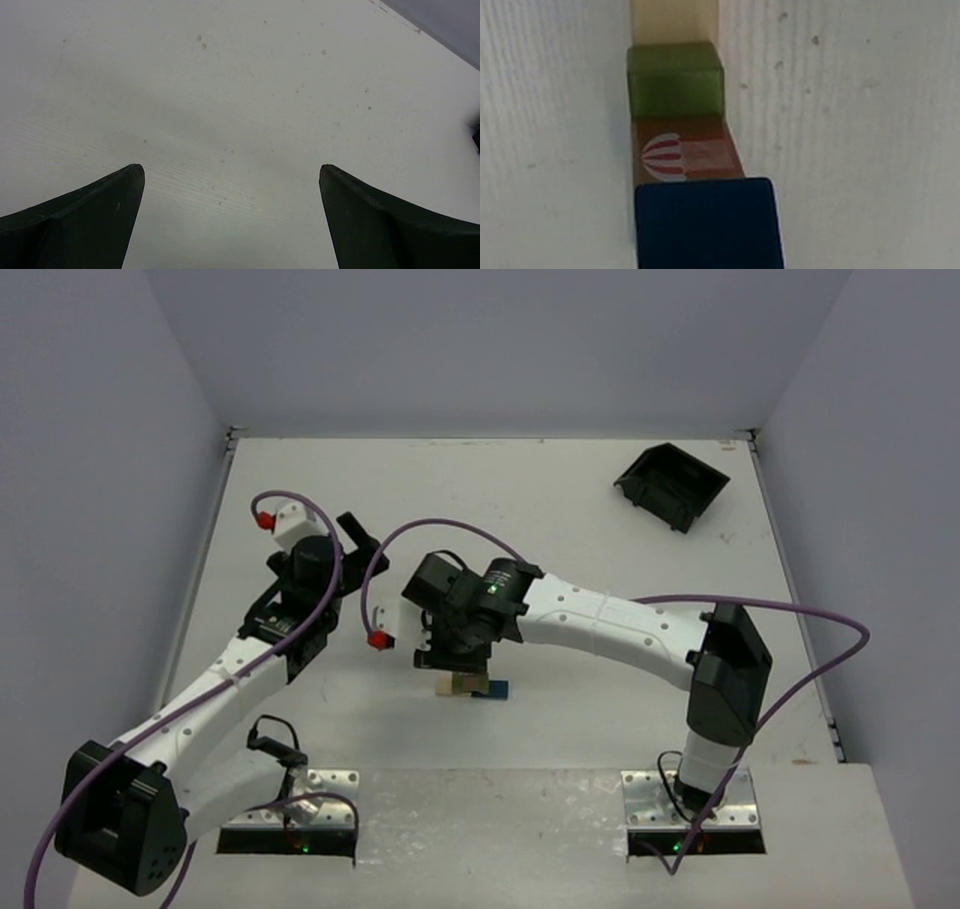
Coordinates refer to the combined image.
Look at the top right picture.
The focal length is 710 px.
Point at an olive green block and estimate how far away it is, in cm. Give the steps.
Pixel: (675, 79)
Endpoints: (628, 82), (723, 78)
Span in pixels = √((723 − 628)² + (82 − 78)²) = 95 px
True span ≈ 2.9 cm
Depth = focal length × true span ÷ span in pixels = 710 × 2.9 ÷ 95 = 21.7 cm
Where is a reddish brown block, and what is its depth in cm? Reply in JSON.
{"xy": [682, 146], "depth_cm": 20.0}
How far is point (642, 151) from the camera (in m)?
0.20
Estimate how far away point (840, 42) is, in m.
0.26
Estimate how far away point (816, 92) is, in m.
0.27
